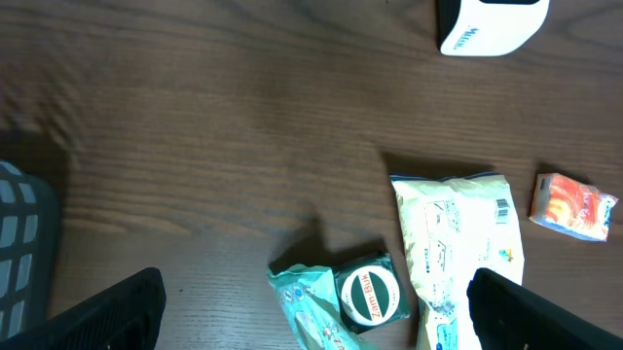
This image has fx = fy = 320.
### Check whether the small orange packet located at column 571, row 208 lies right of the TCP.
Yep

### The small orange packet located at column 571, row 208 — depth? [cm]
31.4

### How close are the fingertips to the barcode located at column 502, row 204, distance-wise? [cm]
26.7

